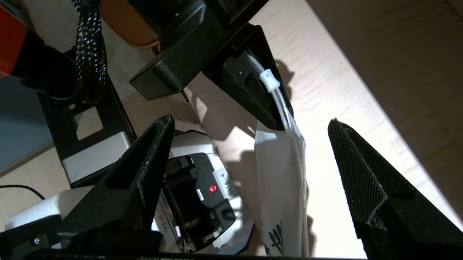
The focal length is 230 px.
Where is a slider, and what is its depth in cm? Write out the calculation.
Pixel: (269, 80)
Edges: (264, 71), (275, 89)
Span in the image = sqrt((275 - 264)^2 + (89 - 71)^2) = 21 px
Real span ≈ 1.4 cm
Distance from the camera = focal length * real span / span in the image = 230 * 1.4 / 21 = 15.3 cm
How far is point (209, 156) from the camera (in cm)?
83.0
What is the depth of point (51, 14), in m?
1.342
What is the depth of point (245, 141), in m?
0.307
